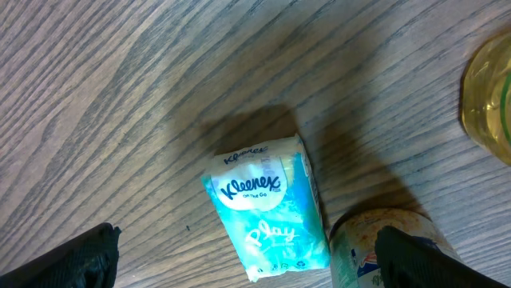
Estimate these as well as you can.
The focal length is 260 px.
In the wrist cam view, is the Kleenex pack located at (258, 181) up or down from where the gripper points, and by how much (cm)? up by 0.3 cm
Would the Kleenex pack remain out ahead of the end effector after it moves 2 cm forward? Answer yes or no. yes
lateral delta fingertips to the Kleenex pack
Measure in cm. right by 0.2 cm
